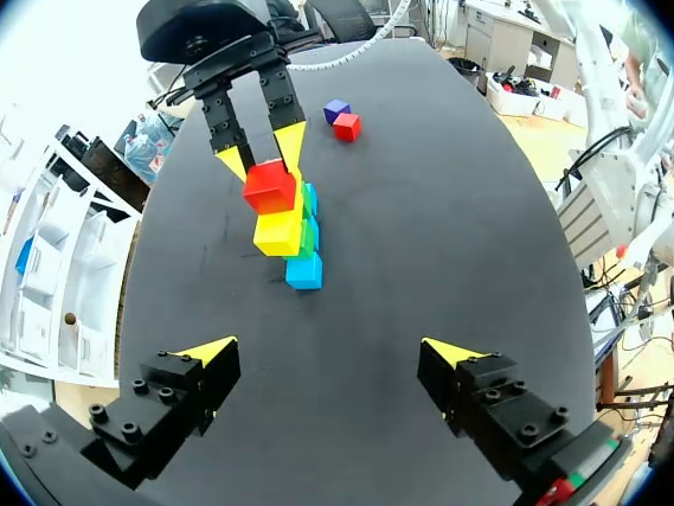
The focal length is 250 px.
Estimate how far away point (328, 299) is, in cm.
25.7
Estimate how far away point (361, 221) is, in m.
0.29
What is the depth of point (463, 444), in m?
0.16
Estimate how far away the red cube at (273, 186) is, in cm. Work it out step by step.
True size ≈ 4.0 cm
Endpoints: (243, 192), (295, 182)
Apparent size = √((295 - 243)² + (192 - 182)²) = 53 px
Depth = focal length · true size / apparent size = 250 · 4.0 / 53 = 18.9 cm
